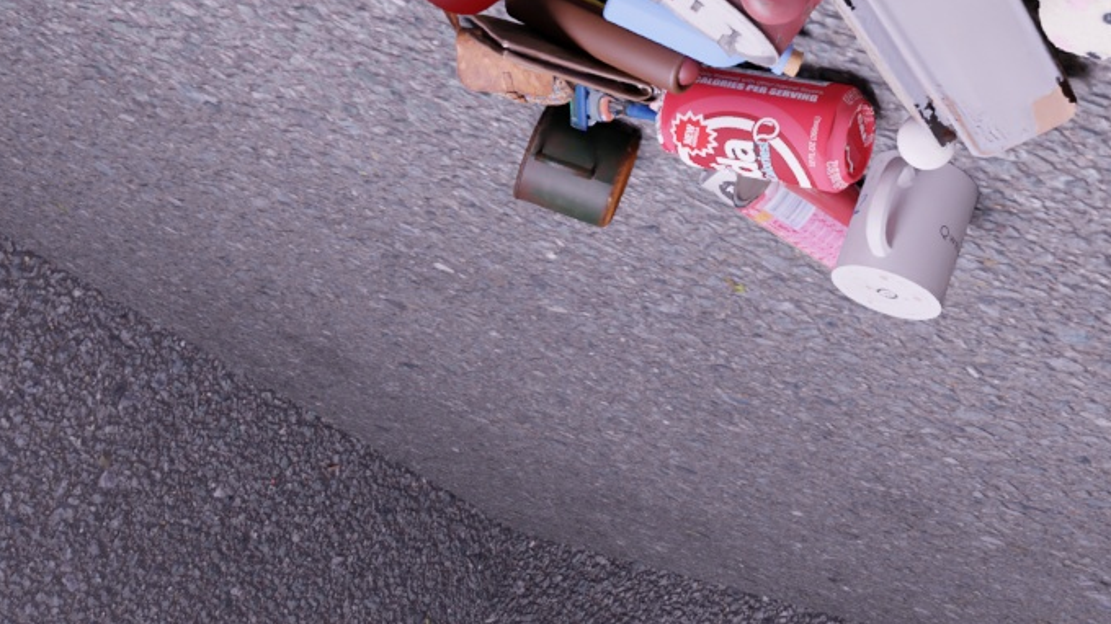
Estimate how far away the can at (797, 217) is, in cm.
115.8
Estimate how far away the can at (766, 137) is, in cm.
105.0
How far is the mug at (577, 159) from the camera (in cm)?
122.0
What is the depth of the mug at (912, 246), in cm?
108.8
